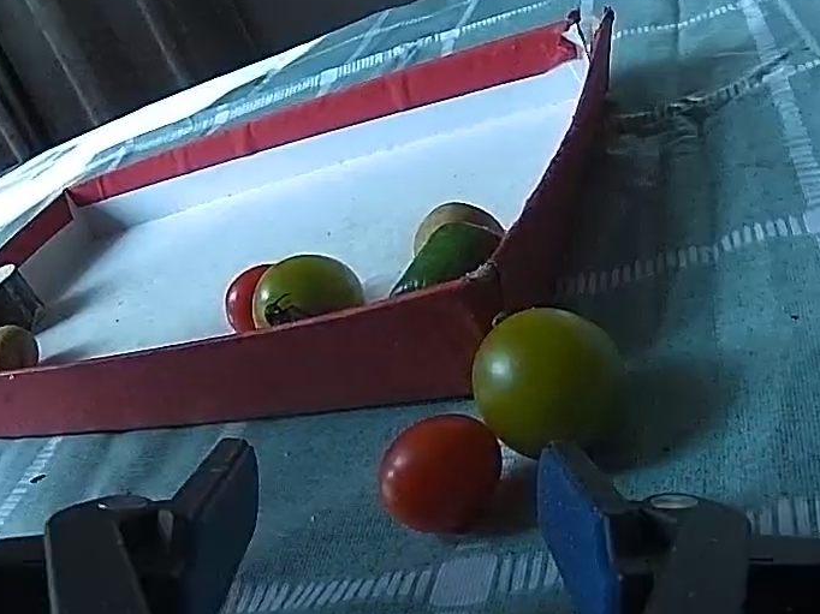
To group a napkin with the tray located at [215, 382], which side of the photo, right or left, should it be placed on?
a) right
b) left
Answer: b
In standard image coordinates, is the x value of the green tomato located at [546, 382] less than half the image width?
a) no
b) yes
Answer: a
